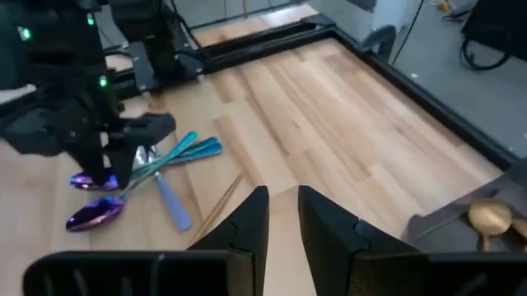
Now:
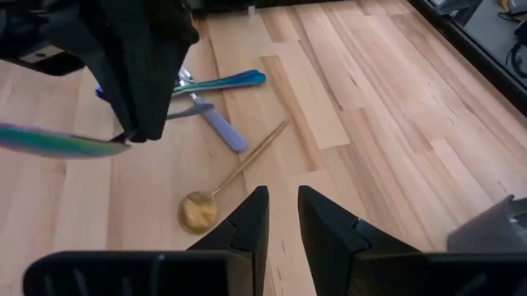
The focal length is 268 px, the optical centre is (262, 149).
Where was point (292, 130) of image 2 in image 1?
[246, 182]
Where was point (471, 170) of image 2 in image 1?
[406, 188]
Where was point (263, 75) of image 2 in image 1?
[216, 137]
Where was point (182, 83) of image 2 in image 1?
[145, 158]
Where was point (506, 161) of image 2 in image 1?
[434, 173]
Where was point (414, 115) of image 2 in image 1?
[352, 147]
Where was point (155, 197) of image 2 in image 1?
hidden
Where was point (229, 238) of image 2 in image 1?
on the gripper
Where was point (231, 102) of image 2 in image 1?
[191, 167]
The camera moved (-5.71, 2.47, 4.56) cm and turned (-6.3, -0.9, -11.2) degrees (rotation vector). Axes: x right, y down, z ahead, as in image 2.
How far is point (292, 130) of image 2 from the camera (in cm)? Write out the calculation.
Match in image 1: (246, 182)
Lens distortion: small
Corrected for the turn = (246, 182) rotated by (6.3, 0.9, 11.2) degrees = (247, 149)
Shift in x = 247 - 292 = -45 px
Pixels from centre = 247 - 262 = -15 px
Depth = (focal length * move right - pixels from centre * move ahead) / shift = (268 * (-5.71) - (-15) * 4.56) / (-45) = (-1530.28 - (-68.4)) / (-45) = -1461.88 / (-45) = 32.5 cm
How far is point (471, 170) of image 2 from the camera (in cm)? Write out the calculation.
Match in image 1: (406, 188)
Lens distortion: small
Corrected for the turn = (406, 188) rotated by (6.3, 0.9, 11.2) degrees = (402, 186)
Shift in x = 402 - 471 = -69 px
Pixels from centre = 402 - 262 = 140 px
Depth = (focal length * move right - pixels from centre * move ahead) / shift = (268 * (-5.71) - 140 * 4.56) / (-69) = (-1530.28 - 638.4) / (-69) = -2168.68 / (-69) = 31.4 cm
